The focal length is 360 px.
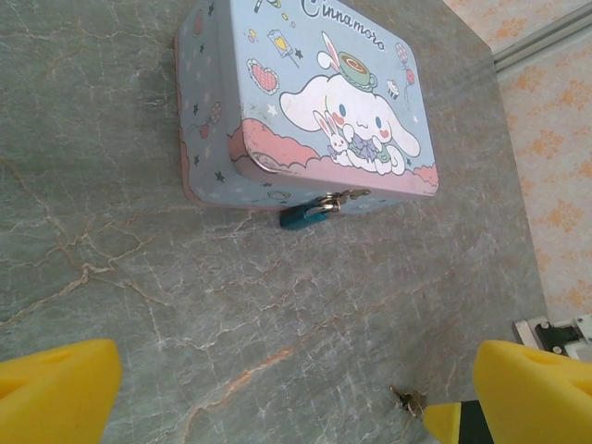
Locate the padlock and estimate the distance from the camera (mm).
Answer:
[302, 215], 248 mm

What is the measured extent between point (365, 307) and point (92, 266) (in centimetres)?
20.8

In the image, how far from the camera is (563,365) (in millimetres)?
75

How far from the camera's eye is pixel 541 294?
0.577m

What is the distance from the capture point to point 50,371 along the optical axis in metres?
0.073

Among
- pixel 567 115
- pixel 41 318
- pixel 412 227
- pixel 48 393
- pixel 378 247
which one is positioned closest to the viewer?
pixel 48 393

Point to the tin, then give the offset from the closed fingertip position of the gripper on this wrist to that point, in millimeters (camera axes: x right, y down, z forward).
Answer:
[324, 103], offset (17, -103, 112)

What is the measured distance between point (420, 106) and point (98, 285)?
25.1cm

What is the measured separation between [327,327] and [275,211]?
0.095 metres

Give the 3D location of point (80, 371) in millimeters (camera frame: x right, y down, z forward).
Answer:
(-46, 32, 79)

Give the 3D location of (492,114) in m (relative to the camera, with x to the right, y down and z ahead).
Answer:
(0.346, -0.187, 0.620)

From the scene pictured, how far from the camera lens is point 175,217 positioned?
21.4cm

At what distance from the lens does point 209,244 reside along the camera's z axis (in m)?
0.224

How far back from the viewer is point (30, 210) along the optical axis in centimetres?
16.9

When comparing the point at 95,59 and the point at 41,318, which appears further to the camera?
the point at 95,59

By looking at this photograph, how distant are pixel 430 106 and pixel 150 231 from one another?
402 mm

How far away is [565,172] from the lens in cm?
65.4

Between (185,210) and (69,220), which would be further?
(185,210)

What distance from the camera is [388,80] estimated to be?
0.257 metres
